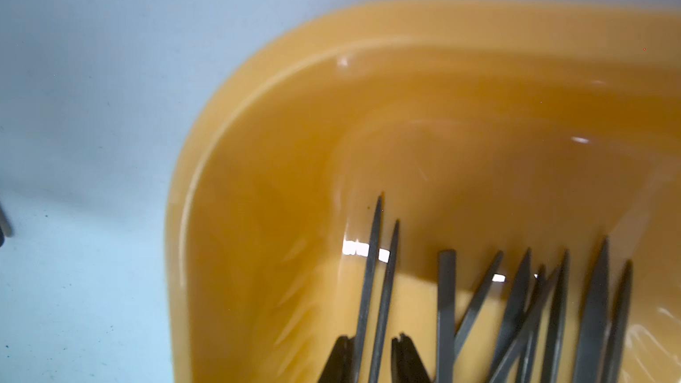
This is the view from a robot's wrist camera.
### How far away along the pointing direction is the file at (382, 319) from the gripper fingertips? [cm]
2.5 centimeters

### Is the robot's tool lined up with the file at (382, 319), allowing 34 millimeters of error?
yes

